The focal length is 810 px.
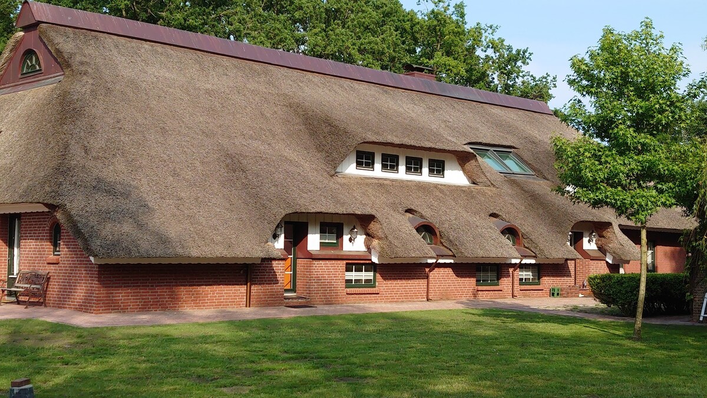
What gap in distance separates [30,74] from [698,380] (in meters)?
21.6

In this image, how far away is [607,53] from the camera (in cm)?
1759

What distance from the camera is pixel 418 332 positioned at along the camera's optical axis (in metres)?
17.2

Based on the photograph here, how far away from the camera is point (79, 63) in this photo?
79.4 ft

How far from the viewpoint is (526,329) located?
18359 mm

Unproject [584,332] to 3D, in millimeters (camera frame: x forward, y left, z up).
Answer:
(18250, -5181, -2983)

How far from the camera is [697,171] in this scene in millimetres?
16938

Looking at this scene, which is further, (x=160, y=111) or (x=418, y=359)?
(x=160, y=111)

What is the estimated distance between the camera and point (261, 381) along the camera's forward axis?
11359mm

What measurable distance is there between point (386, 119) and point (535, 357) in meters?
16.9

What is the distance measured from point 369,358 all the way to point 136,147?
11.1m

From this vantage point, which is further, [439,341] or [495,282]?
[495,282]

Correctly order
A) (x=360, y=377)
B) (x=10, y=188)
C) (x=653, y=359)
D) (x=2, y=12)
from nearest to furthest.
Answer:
(x=360, y=377) → (x=653, y=359) → (x=10, y=188) → (x=2, y=12)

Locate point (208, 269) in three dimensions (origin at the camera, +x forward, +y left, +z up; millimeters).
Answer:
(21547, 3826, -1855)

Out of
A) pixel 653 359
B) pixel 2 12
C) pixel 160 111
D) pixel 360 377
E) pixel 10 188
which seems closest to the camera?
pixel 360 377

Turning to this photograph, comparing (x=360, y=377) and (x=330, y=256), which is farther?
(x=330, y=256)

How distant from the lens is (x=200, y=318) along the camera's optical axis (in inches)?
749

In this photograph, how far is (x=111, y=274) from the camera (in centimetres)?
1978

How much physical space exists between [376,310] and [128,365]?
1111 centimetres

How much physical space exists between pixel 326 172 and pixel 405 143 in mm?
3679

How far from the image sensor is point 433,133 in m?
30.3

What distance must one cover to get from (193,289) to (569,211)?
15159 mm

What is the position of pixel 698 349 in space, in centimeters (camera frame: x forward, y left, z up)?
(1564, -662, -290)
